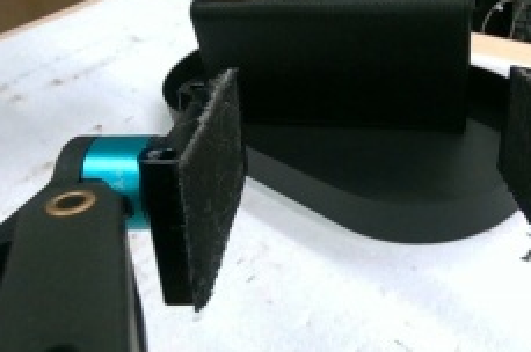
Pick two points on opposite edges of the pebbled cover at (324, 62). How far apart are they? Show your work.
True span ~ 18.3 cm
Edge pixels: (205, 62), (467, 62)
Span in the image = 467 - 205 = 262 px
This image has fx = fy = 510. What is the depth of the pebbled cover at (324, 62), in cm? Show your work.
Depth = focal length * true span / span in the image = 510 * 18.3 / 262 = 35.6 cm
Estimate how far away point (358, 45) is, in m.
0.33
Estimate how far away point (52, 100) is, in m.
0.46
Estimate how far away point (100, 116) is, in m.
0.43
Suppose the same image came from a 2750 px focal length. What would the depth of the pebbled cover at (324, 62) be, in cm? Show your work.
Depth = focal length * true span / span in the image = 2750 * 18.3 / 262 = 192.1 cm
